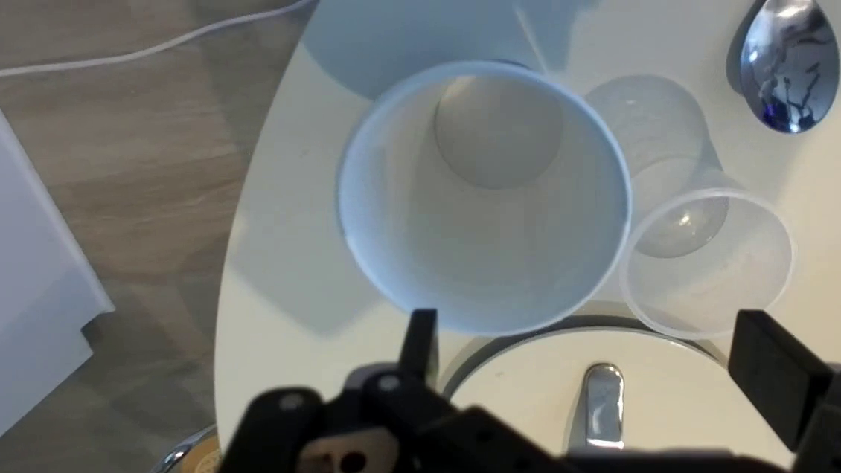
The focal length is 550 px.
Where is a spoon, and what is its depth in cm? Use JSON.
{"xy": [789, 50], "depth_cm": 22.7}
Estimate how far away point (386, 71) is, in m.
0.263
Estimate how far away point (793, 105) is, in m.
0.228
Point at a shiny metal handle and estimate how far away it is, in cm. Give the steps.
Position in the image: (603, 389)
Edges: (586, 406), (623, 406)
Size in pixels = 623 - 586 = 37 px
Real size: about 2.1 cm
Distance from the camera = focal length * real size / size in pixels = 550 * 2.1 / 37 = 31.2 cm
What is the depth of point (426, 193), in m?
0.243
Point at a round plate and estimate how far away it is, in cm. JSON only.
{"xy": [689, 411], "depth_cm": 33.3}
